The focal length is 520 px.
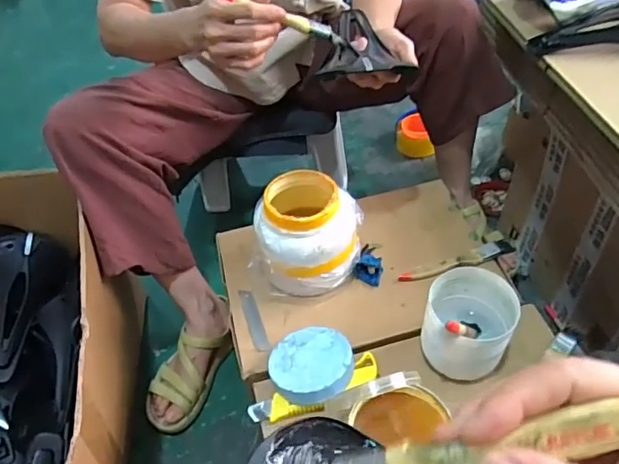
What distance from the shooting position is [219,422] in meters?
0.84

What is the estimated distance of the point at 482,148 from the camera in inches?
43.82

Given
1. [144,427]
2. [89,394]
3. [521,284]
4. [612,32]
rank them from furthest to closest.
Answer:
[521,284] > [144,427] > [612,32] > [89,394]

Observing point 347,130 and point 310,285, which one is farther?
point 347,130

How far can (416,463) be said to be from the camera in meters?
0.22

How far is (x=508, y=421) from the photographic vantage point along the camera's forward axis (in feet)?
0.65

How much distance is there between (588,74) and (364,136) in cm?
59.9

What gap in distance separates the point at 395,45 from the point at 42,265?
62.6 centimetres

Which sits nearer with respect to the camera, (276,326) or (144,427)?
(276,326)

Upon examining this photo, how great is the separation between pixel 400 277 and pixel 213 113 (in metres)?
0.42

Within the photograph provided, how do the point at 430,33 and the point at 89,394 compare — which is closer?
the point at 89,394

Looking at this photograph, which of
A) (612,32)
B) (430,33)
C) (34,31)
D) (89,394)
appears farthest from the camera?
(34,31)

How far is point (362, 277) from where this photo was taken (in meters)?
0.69

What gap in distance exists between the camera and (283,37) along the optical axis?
0.82 metres

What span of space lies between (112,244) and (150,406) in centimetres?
29.4

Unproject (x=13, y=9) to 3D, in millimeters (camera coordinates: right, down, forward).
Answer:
(-1073, -804, 1873)

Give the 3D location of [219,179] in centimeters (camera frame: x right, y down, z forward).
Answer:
(-18.7, -11.0, 107.6)

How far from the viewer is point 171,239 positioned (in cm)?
78.9

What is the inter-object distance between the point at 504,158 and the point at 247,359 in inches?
30.27

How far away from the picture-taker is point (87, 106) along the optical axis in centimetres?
68.1

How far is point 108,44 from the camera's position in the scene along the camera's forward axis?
73.7 centimetres

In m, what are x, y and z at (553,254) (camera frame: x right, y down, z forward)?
(0.408, 0.037, 0.865)

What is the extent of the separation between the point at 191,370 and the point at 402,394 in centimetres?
43.3
